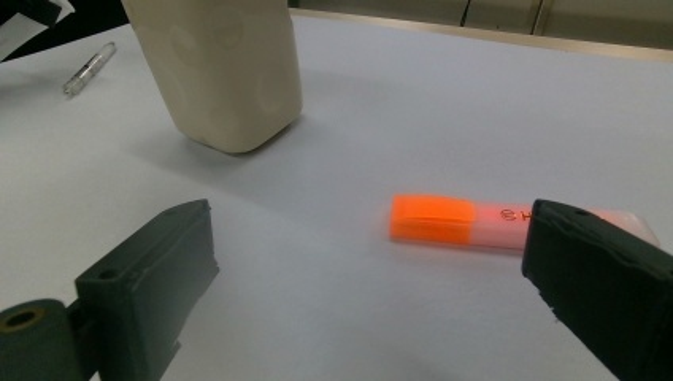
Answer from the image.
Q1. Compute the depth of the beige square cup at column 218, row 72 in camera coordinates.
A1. 7.7 inches

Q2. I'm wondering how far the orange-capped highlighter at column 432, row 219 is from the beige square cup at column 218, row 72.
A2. 5.7 inches

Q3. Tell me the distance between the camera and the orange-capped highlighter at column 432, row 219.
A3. 6.7 inches

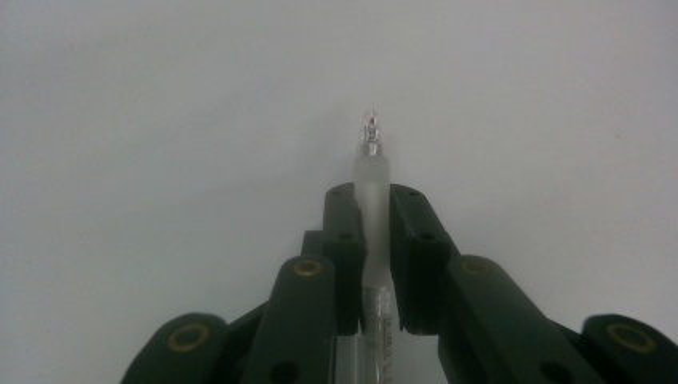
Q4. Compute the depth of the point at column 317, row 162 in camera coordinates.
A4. 5.0 inches

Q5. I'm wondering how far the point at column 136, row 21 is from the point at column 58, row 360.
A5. 4.8 inches

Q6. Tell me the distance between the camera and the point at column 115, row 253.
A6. 4.5 inches

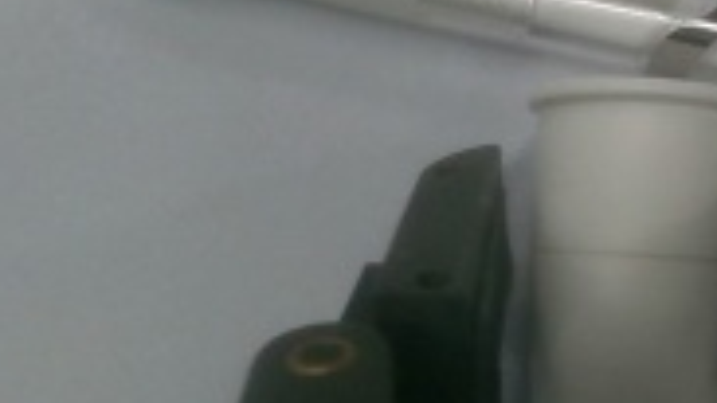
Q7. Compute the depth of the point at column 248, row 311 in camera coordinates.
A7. 4.6 inches

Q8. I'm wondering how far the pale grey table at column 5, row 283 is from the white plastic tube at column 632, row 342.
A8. 3.3 inches

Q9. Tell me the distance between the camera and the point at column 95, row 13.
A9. 4.9 inches

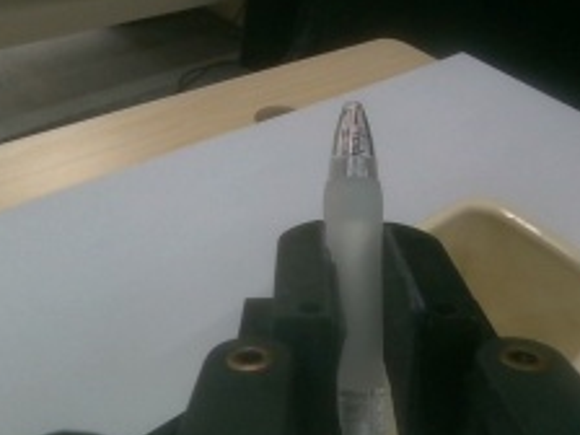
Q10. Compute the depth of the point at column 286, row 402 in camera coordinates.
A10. 2.5 inches

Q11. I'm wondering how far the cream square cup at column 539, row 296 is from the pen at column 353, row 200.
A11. 6.6 inches

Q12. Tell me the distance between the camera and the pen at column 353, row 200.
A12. 3.9 inches

